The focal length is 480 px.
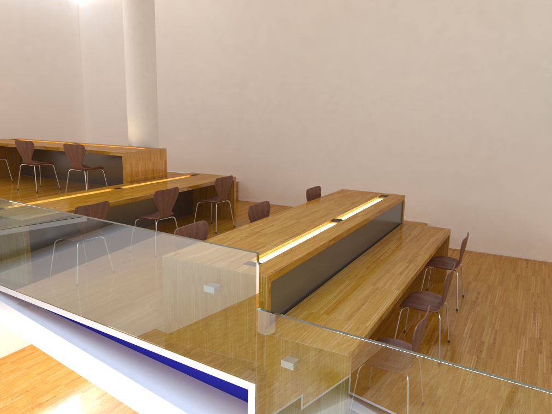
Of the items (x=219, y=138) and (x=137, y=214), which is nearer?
(x=137, y=214)

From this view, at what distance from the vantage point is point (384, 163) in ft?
22.8

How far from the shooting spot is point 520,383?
1.97m

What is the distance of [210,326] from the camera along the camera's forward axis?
9.41 ft

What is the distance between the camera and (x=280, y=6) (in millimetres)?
7327

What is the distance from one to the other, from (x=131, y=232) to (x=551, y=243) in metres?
5.34

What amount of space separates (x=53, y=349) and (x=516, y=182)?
557 centimetres

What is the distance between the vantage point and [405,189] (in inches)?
271

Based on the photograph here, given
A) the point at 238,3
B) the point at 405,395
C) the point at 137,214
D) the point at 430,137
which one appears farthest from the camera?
the point at 238,3

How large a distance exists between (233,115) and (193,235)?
15.8ft

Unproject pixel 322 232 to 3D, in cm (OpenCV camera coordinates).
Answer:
(36, 20, 373)

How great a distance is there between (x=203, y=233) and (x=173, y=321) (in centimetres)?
81

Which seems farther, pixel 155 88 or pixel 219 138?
pixel 219 138

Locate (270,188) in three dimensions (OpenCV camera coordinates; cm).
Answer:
(-9, -30, 793)

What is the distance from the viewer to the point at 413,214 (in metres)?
6.88

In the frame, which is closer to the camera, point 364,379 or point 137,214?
point 364,379

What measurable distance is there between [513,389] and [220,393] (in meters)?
1.91

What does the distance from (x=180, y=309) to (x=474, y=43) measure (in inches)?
205

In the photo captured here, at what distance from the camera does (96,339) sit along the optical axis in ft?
12.2

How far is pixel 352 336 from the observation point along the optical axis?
2.35 metres

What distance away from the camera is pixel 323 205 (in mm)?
4801

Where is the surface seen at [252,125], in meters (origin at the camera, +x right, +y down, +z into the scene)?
(-0.39, -1.34, 7.90)

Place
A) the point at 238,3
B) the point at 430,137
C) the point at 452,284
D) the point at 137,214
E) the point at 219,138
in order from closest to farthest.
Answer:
the point at 452,284, the point at 137,214, the point at 430,137, the point at 238,3, the point at 219,138
